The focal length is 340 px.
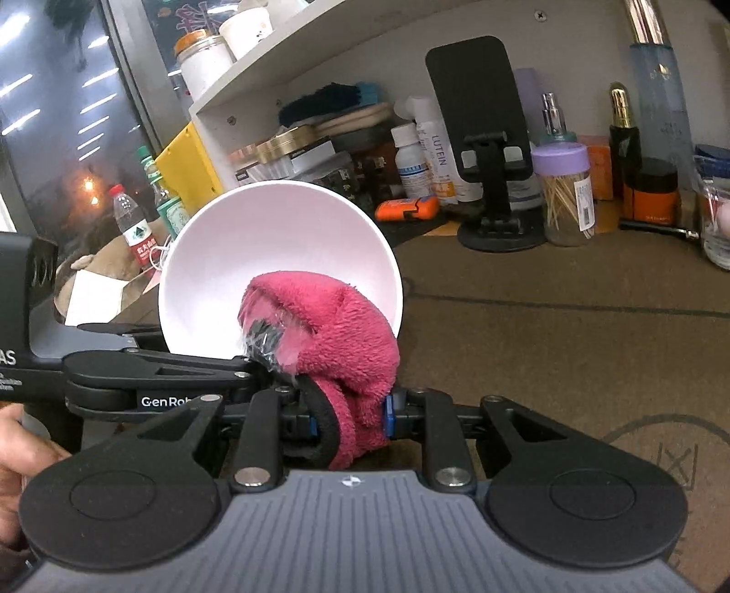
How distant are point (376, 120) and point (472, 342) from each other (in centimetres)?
31.2

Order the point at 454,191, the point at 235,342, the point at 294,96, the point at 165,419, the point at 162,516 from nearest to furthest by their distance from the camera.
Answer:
the point at 162,516
the point at 165,419
the point at 235,342
the point at 454,191
the point at 294,96

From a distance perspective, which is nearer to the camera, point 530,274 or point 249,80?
point 530,274

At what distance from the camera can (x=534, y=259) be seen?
0.738 feet

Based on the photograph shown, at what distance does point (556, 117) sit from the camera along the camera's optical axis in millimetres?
226

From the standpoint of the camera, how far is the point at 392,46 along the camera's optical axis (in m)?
0.350

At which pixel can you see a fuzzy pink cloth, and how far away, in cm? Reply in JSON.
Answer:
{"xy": [337, 329], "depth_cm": 11.1}

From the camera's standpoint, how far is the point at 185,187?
0.528m

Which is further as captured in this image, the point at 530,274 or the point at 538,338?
the point at 530,274

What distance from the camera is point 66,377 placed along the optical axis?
0.323 ft

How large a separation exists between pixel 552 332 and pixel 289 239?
0.165m

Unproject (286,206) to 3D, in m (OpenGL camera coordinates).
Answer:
(-0.040, 0.055, -0.196)

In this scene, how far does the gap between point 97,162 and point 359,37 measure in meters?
0.926

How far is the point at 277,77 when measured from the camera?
16.36 inches

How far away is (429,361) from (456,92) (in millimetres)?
205

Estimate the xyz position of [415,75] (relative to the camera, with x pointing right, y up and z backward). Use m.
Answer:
(0.079, 0.283, -0.359)

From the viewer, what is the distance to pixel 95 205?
79.8 centimetres

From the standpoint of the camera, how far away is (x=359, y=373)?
107 mm
